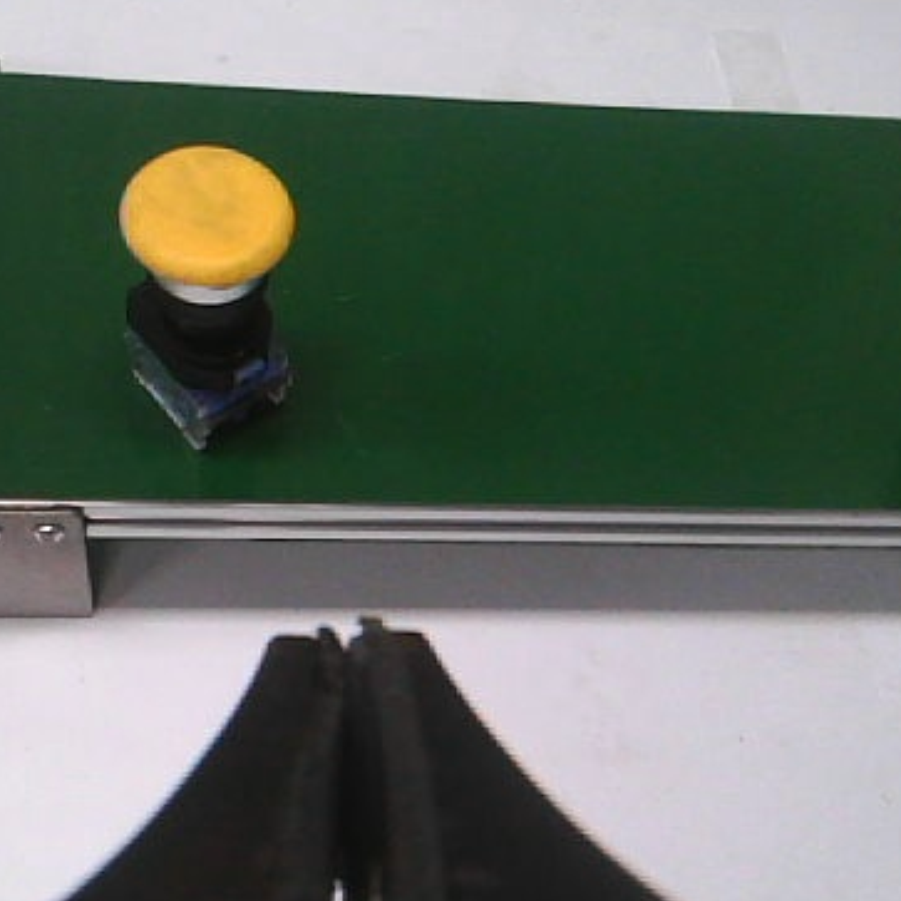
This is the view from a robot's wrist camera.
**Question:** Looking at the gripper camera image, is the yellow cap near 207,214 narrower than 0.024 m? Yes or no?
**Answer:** no

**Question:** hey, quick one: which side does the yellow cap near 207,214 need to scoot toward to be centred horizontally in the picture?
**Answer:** right

